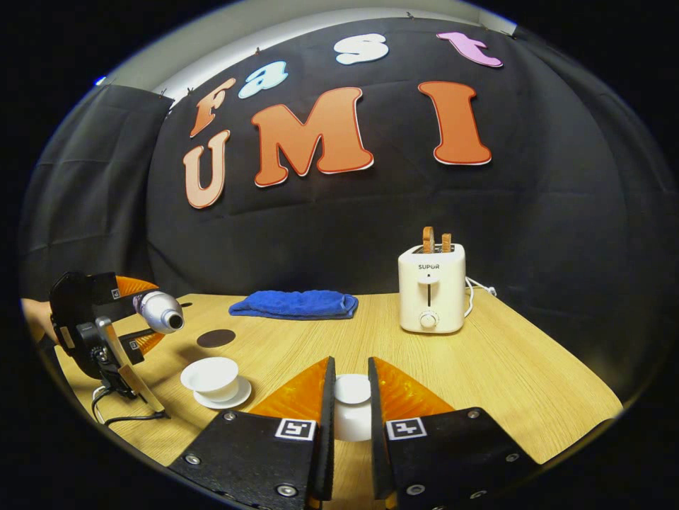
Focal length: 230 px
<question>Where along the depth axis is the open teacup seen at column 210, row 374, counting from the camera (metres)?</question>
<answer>Its depth is about 0.222 metres.</answer>
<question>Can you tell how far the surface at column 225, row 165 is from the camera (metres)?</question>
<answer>0.686 metres or so.</answer>
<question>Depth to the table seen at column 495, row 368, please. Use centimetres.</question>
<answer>About 22.3 centimetres.</answer>
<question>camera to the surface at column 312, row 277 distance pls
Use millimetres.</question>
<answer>It's 685 millimetres away.</answer>
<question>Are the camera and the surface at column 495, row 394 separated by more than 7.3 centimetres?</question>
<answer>Yes.</answer>
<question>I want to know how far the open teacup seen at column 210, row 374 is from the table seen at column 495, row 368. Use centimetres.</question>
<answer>They're about 39.1 centimetres apart.</answer>
